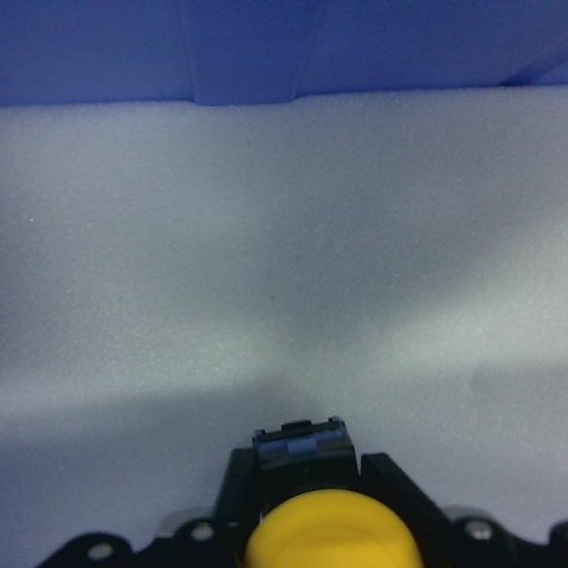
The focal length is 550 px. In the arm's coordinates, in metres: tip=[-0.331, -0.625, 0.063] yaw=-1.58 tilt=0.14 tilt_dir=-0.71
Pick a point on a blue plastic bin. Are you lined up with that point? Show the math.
Blue plastic bin: at (244, 46)
Spot straight below the gripper: (295, 446)
Gap right in the image ≈ -0.018 m
Gap up in the image ≈ 0.120 m
Image right, in the arm's axes = (cos(yaw), sin(yaw)) = (cos(-1.58), sin(-1.58)) = (-0.009, -1.000)
Image up, in the arm's axes = (-sin(yaw), cos(yaw)) = (1.000, -0.009)
Move = gap right × image right + gap up × image up = -0.018 × (-0.009, -1.000) + 0.120 × (1.000, -0.009) = (0.120, 0.017) m
Goal = tip + move = (-0.331, -0.625) + (0.120, 0.017) = (-0.211, -0.608) m
Distance to move = √(0.120² + 0.017²) = 0.121 m
Lined up (within 0.02 m)? 0.121 ≥ 0.02, so no
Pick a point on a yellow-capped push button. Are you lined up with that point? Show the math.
Yellow-capped push button: at (330, 539)
Spot straight below the gripper: (295, 446)
Gap right in the image ≈ -0.004 m
Gap up in the image ≈ 0.007 m, after correcting for the viewing angle (in raw pixels, the point is below the landing spot)
Image right, in the arm's axes = (cos(yaw), sin(yaw)) = (cos(-1.58), sin(-1.58)) = (-0.009, -1.000)
Image up, in the arm's axes = (-sin(yaw), cos(yaw)) = (1.000, -0.009)
Move = gap right × image right + gap up × image up = -0.004 × (-0.009, -1.000) + 0.007 × (1.000, -0.009) = (0.007, 0.004) m
Goal = tip + move = (-0.331, -0.625) + (0.007, 0.004) = (-0.324, -0.621) m
Distance to move = √(0.007² + 0.004²) = 0.008 m
Lined up (within 0.02 m)? 0.008 < 0.02, so yes
